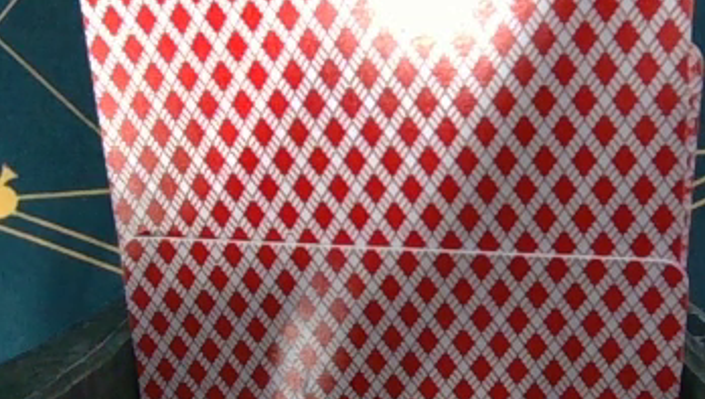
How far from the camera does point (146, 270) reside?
0.337 feet

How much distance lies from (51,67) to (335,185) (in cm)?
27.5

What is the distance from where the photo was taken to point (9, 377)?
0.096m

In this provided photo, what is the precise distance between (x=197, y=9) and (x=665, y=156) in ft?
0.166

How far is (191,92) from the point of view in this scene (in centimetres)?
9.5

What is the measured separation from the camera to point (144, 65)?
96mm

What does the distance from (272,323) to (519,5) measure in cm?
4.5

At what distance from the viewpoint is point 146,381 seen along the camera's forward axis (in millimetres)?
107

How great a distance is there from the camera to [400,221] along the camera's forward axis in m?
0.094

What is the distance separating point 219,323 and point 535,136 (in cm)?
4.2

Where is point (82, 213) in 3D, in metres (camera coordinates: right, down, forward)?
(-0.102, 0.005, 0.339)

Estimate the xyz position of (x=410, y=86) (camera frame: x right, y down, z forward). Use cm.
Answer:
(0.6, -1.2, 9.0)

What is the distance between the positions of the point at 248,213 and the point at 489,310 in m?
0.028

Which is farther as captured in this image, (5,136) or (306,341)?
(5,136)

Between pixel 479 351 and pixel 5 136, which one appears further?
pixel 5 136

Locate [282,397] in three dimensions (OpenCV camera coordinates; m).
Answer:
(-0.008, 0.023, 0.103)

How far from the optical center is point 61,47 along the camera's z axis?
0.339 m

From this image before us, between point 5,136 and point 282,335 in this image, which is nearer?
point 282,335

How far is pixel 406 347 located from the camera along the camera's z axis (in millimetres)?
98

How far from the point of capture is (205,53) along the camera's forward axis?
0.094m
